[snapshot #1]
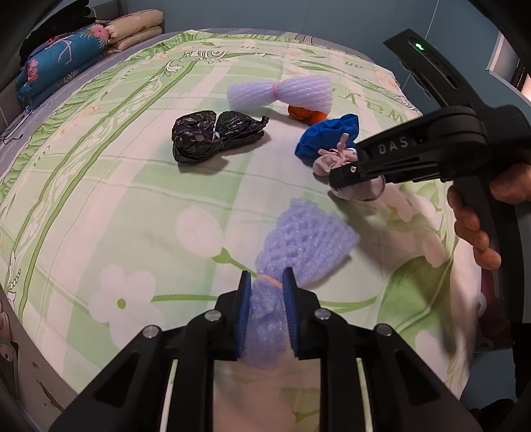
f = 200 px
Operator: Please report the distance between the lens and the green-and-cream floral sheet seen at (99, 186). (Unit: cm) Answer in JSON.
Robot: {"result_cm": 18.2}
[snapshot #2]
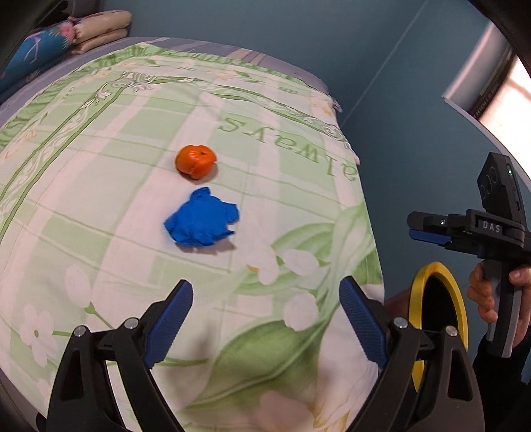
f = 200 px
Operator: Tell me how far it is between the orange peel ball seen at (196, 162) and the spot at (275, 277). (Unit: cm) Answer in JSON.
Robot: {"result_cm": 18.6}
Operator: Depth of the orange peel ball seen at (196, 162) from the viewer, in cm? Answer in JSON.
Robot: {"result_cm": 26.3}
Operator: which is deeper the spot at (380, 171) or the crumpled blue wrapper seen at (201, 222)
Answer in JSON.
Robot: {"result": "spot at (380, 171)"}
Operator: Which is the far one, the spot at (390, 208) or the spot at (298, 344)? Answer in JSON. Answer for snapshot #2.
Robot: {"result": "spot at (390, 208)"}
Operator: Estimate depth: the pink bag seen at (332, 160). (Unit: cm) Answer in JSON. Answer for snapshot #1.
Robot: {"result_cm": 19.4}
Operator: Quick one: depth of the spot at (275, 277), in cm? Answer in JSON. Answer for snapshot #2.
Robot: {"result_cm": 24.0}
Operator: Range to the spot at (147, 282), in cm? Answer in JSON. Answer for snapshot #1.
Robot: {"result_cm": 13.9}
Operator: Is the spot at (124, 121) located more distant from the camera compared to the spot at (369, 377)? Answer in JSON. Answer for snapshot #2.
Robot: {"result": true}
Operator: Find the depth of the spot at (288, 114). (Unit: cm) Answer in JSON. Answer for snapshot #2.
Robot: {"result_cm": 49.7}
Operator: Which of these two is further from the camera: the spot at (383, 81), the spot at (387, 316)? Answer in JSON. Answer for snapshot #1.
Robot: {"result": "spot at (383, 81)"}
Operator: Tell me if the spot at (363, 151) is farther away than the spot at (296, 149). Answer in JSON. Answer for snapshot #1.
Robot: {"result": false}
